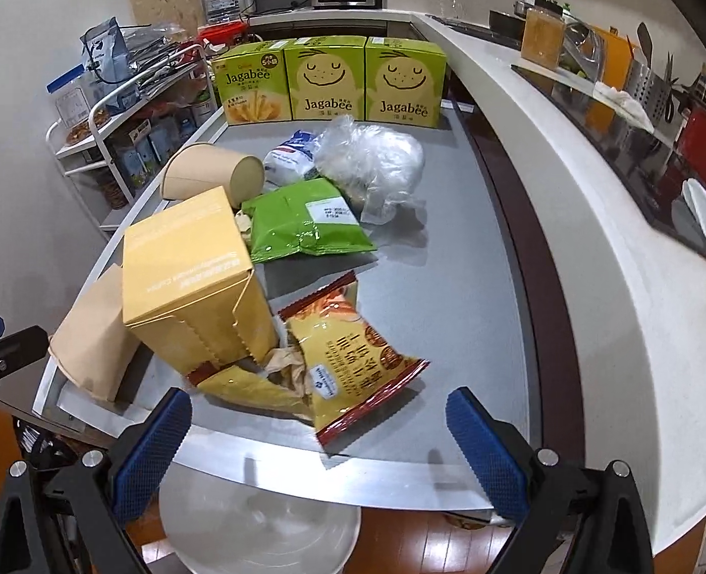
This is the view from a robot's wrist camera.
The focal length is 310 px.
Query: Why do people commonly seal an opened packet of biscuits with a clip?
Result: People commonly do so to keep the biscuits fresh and crisp.
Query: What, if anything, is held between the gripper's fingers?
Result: Nothing at all
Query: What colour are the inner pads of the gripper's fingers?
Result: The inner pads of the gripper's fingers are blue.
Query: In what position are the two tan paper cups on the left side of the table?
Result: The two tan paper cups are lying on their sides.
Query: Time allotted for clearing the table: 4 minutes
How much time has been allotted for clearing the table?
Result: The time allotted for clearing the table is 4 minutes.
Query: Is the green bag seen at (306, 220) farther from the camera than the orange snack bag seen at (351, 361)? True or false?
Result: true
